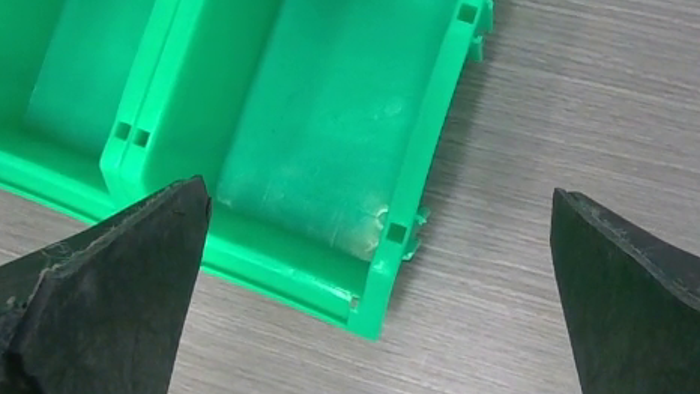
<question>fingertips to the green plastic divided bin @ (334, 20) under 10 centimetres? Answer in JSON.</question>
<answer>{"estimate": false}</answer>
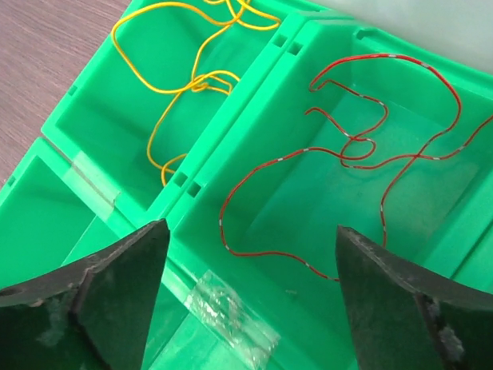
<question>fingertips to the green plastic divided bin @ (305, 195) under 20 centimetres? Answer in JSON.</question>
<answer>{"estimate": true}</answer>
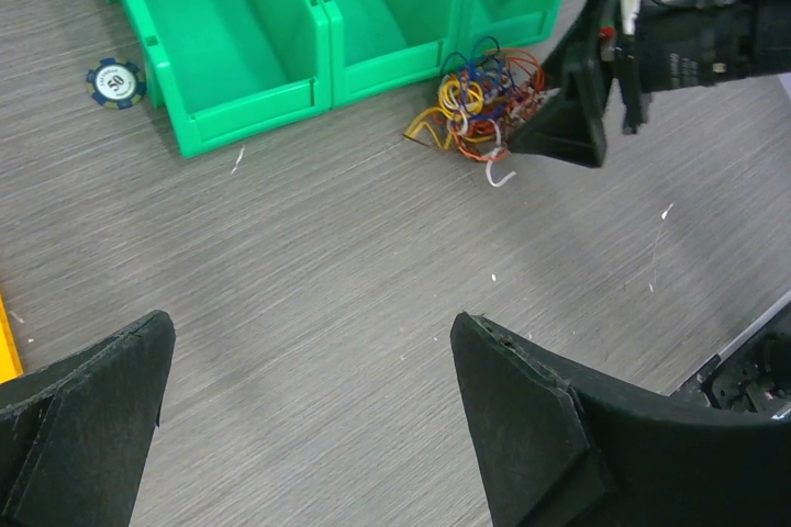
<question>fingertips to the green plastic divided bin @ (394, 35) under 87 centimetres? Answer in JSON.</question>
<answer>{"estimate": true}</answer>
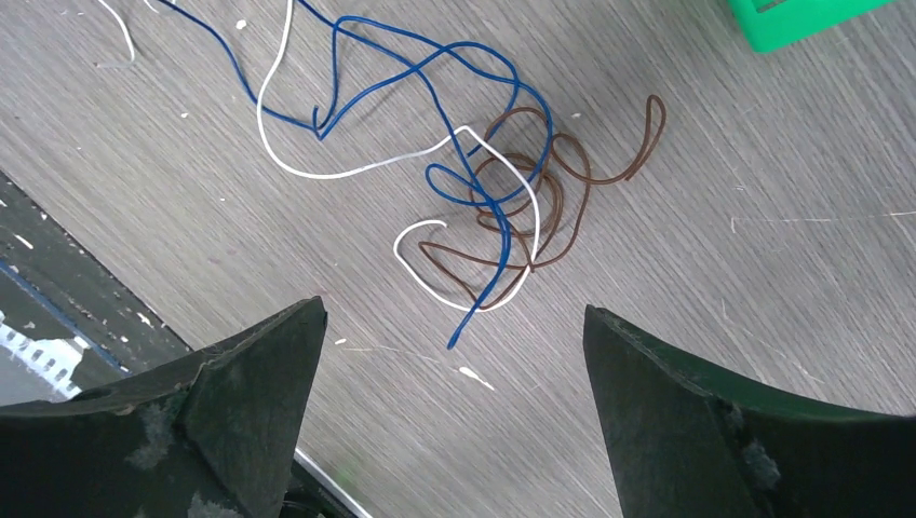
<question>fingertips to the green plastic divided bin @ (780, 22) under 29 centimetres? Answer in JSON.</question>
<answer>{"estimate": true}</answer>
